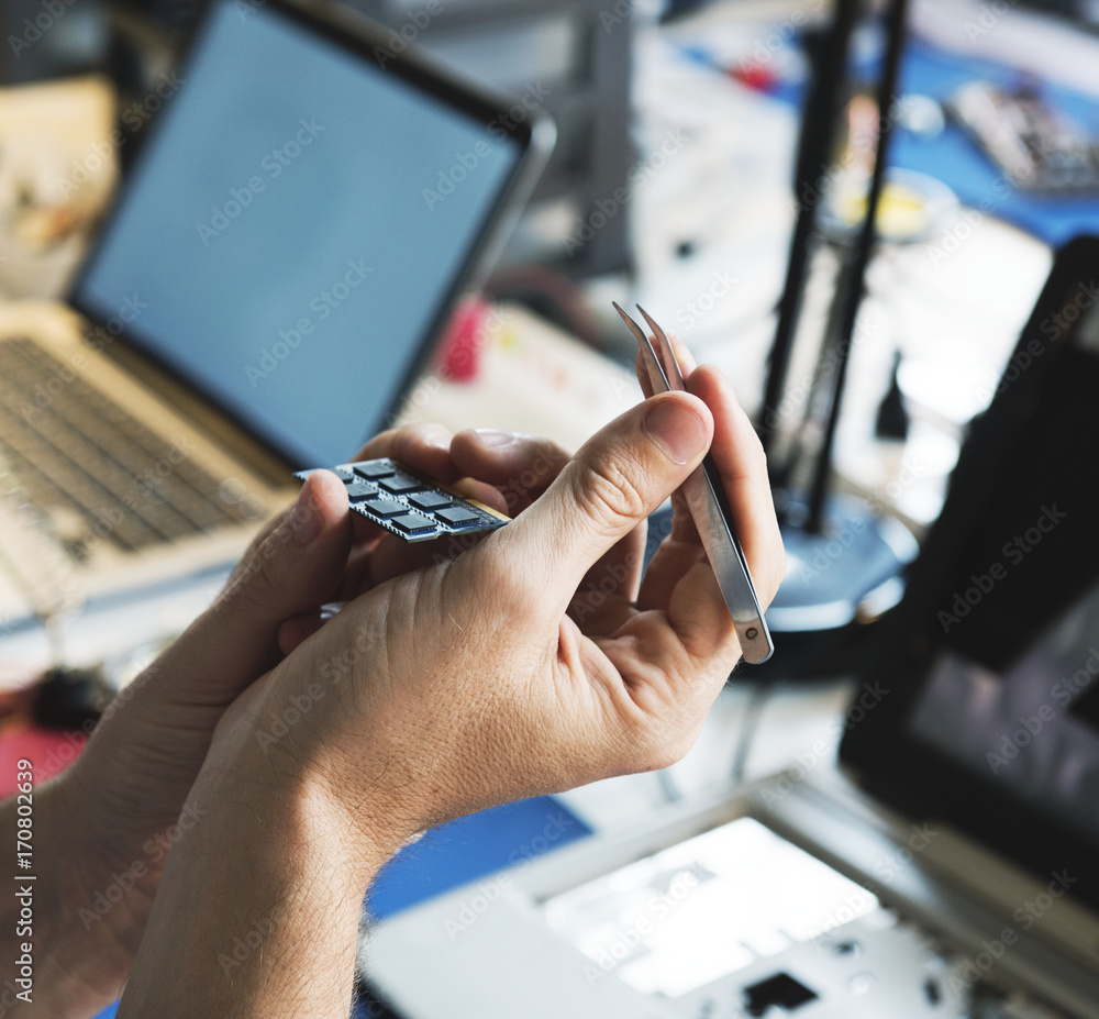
How far is the metal tweezers at column 708, row 507 located from pixel column 1045, row 568? Answer in centimeters. Answer in JSON.
Answer: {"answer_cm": 19}
How far away from the viewer does the metal tweezers at column 708, row 507 sit? Answer in centimeters. Answer in JSON.
Answer: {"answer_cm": 55}
Work out how much farther pixel column 1045, row 568 lies from the camera than pixel column 282, row 554 does. Answer in centimeters. Answer in JSON.
Answer: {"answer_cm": 10}
How far off is pixel column 451, row 799 from whoever took this picture? Answer in centimeters. Answer in JSON.
Answer: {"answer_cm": 54}
Checking: how far is pixel column 378, row 794 from my camera right now? Answer in centimeters. Answer in JSON.
Answer: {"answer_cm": 53}
